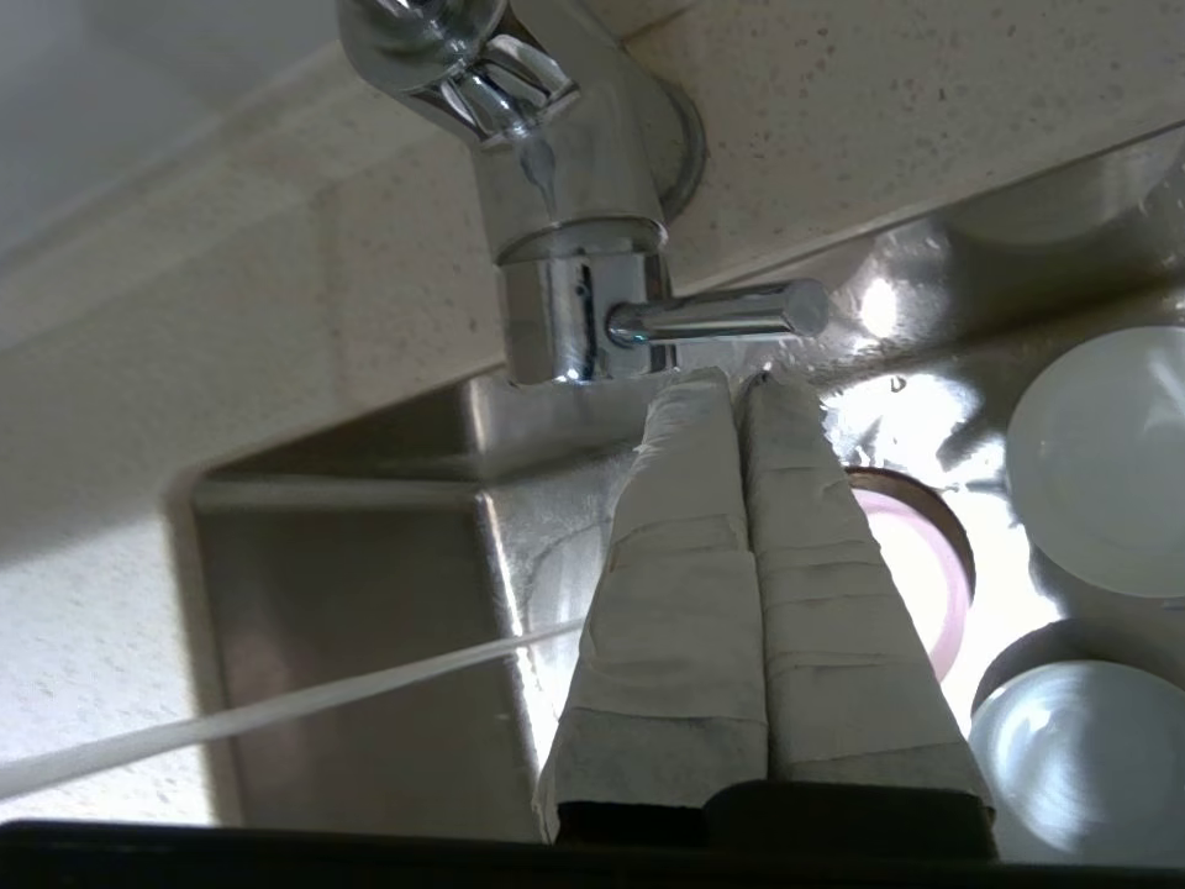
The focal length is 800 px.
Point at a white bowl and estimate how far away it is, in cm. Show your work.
Pixel: (1158, 434)
Edges: (1159, 327), (1159, 596)
Size in pixels = 596 − 327 = 269 px
Actual size ≈ 12.9 cm
Depth = focal length × actual size / size in pixels = 800 × 12.9 / 269 = 38.4 cm
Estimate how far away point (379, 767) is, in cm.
41.9
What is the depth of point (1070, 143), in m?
0.224
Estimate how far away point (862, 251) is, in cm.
26.2
